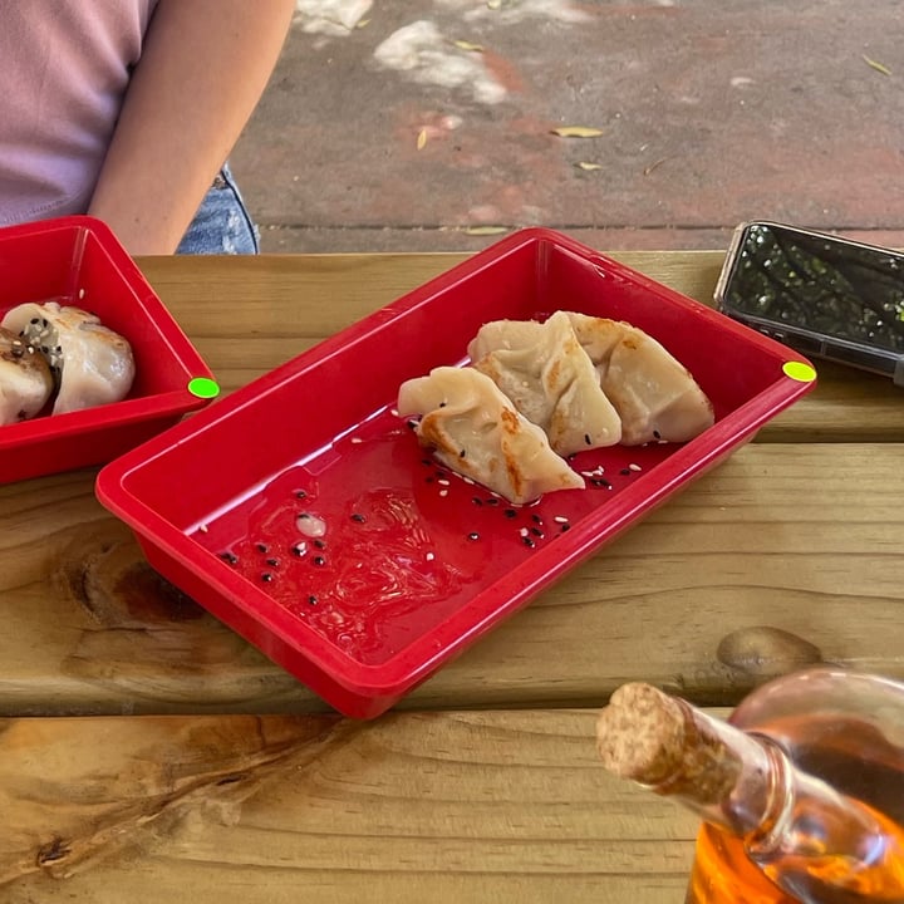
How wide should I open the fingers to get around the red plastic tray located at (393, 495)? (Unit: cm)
13
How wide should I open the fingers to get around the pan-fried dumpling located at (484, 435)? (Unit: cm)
4
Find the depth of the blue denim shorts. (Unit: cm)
105
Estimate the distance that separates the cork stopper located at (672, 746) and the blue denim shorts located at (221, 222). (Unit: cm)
62
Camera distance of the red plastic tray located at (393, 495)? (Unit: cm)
76
